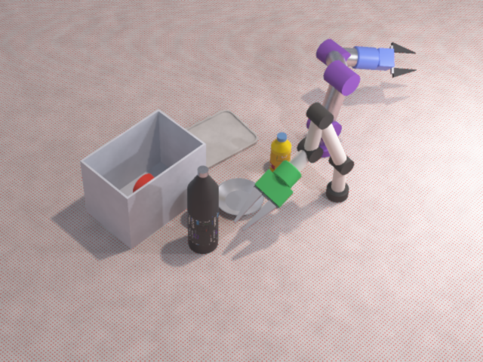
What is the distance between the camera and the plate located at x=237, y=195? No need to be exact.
11 ft

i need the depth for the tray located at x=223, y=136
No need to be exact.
11 ft

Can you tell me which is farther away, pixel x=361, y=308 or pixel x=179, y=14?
pixel x=179, y=14

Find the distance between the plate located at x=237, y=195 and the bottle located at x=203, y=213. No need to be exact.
1 ft

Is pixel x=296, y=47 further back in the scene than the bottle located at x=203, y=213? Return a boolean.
true

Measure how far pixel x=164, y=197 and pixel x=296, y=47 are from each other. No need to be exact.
3 ft

